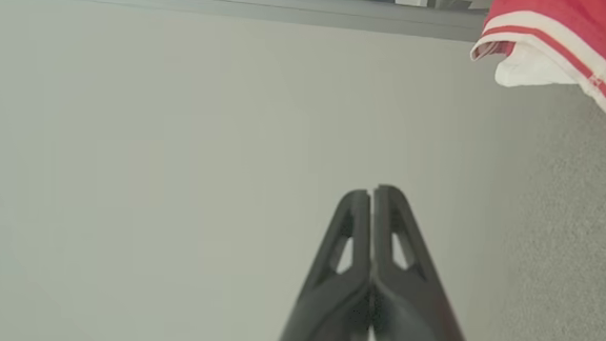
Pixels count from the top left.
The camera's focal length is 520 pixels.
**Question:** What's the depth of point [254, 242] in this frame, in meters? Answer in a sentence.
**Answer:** Measured from the camera, point [254, 242] is 0.871 meters away.

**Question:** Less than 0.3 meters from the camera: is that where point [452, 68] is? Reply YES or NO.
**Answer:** NO

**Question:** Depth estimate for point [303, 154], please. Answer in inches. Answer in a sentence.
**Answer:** Seen from the camera, point [303, 154] lies at a depth of 30.7 inches.

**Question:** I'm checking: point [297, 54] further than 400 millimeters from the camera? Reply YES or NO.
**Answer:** YES

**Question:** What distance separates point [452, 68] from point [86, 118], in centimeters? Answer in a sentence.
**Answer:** distance from point [452, 68] to point [86, 118] is roughly 52.9 centimeters

